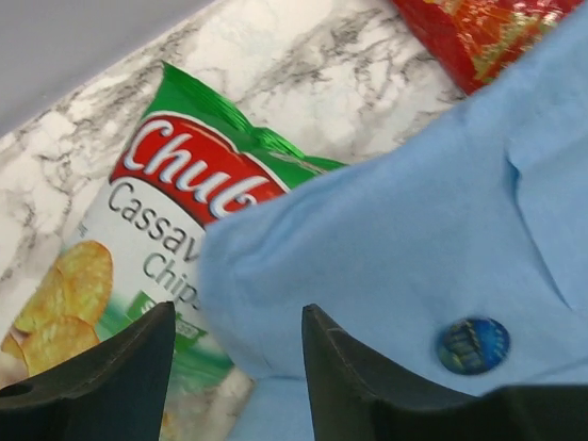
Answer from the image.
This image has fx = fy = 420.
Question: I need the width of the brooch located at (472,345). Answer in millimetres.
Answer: 43 millimetres

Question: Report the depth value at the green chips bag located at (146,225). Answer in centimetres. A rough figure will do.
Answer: 23 centimetres

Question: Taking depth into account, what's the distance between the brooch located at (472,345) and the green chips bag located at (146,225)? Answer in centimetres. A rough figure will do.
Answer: 21 centimetres

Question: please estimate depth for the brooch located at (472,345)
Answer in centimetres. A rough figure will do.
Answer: 26 centimetres

